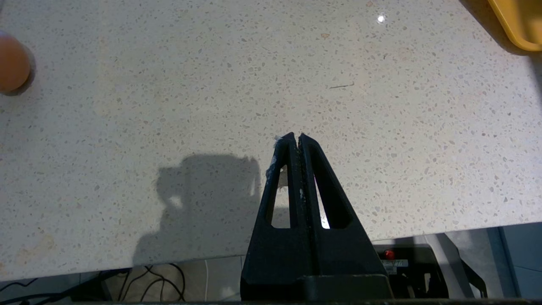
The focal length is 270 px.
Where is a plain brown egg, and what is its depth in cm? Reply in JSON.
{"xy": [10, 64], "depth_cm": 23.9}
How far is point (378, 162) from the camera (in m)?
0.253
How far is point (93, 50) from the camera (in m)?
0.266
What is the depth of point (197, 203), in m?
0.244
